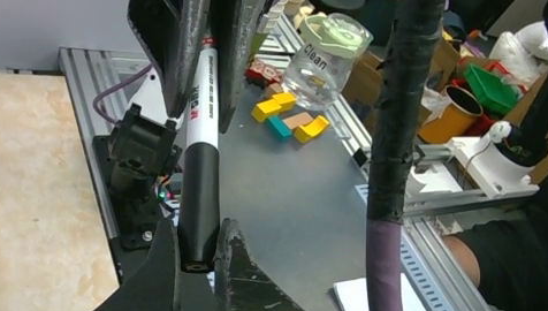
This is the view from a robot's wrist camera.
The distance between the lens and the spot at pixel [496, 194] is 104.9 cm.
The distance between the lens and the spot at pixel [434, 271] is 86.7 cm.
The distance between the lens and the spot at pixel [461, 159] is 110.4 cm.
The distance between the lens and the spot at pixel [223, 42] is 17.4 cm.
